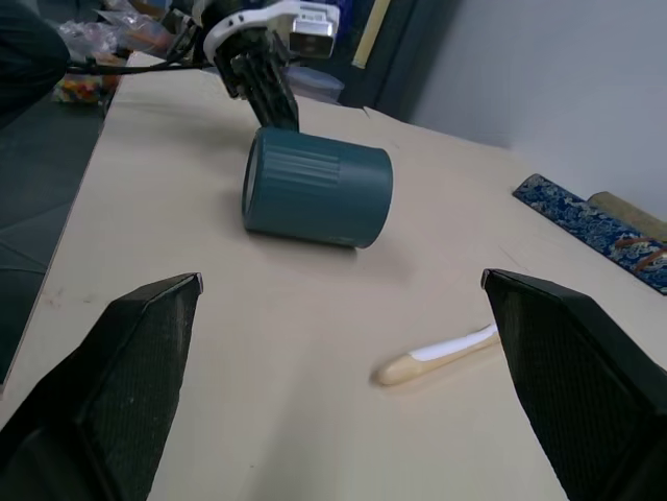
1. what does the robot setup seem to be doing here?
it seems to be handling a teal cylinder lying on its side on the table, with another gripper at its far side.
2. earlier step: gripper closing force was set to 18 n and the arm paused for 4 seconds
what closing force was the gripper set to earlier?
the gripper closing force was set to 18 n.
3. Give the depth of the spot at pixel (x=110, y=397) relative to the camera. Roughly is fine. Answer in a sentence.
The distance from the camera to the spot at pixel (x=110, y=397) is 6 cm.
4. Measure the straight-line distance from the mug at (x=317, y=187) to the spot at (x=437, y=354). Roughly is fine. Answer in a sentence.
The segment joining the mug at (x=317, y=187) and the spot at (x=437, y=354) has a length of 13 cm.
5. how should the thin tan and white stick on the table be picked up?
pinch it gently across its middle
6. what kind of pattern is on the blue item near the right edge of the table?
a light floral-looking pattern
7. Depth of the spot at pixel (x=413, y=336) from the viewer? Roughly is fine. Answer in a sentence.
The distance between the camera and the spot at pixel (x=413, y=336) comes out to 27 cm.
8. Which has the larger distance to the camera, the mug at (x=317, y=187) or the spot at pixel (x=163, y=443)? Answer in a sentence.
In this photo, of the mug at (x=317, y=187) and the spot at pixel (x=163, y=443), the more distant one is the mug at (x=317, y=187).
